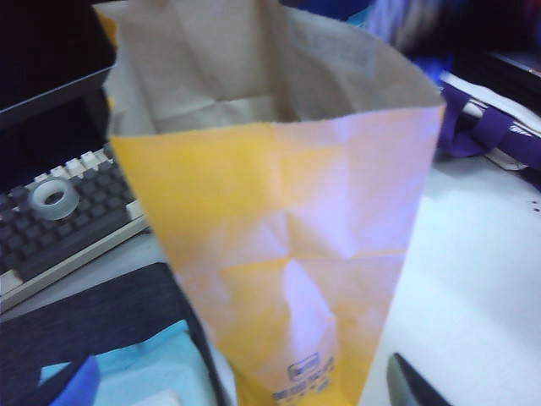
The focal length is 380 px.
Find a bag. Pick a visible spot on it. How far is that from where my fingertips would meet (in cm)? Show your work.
Where the fingertips would meet: at (240, 357), depth ≈ 9.5 cm
Bag: at (279, 194), depth ≈ 12.6 cm
Ahead = object depth − fingertip depth = 12.6 − 9.5 = 3.1 cm
Right of the fingertips ≈ 1.0 cm
Down from the fingertips ≈ -4.1 cm
Total distance = √(ahead² + right² + down²) = √(3.1² + 1.0² + (-4.1)²) = 5.2 cm
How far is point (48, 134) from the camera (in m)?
0.494
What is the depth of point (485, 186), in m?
0.459
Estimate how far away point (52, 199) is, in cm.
43.5
